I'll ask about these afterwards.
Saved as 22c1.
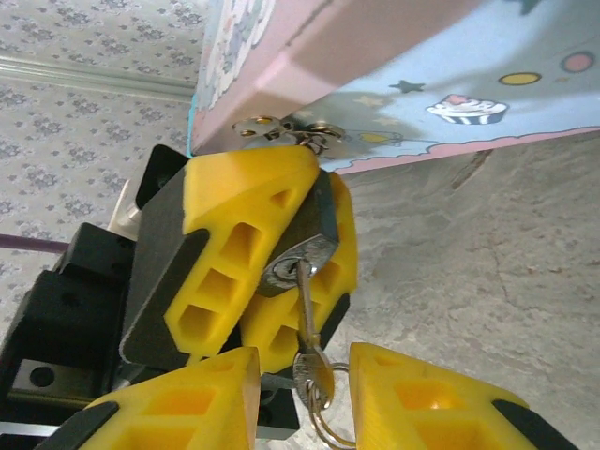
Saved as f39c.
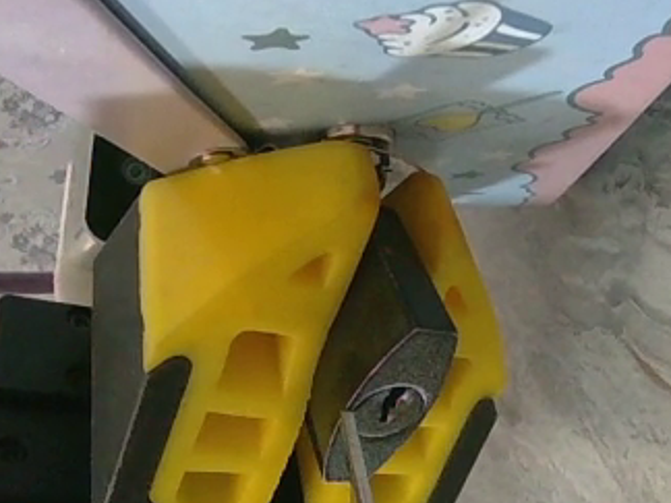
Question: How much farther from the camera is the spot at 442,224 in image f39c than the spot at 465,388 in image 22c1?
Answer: 2.1 inches

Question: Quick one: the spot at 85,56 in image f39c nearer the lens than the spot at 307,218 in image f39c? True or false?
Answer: True

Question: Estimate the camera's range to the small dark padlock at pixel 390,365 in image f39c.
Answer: 4.2 inches

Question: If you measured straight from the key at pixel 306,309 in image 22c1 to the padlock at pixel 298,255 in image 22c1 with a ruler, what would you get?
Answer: 0.6 inches

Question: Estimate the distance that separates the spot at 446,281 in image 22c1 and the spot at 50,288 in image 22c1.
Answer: 5.5 inches

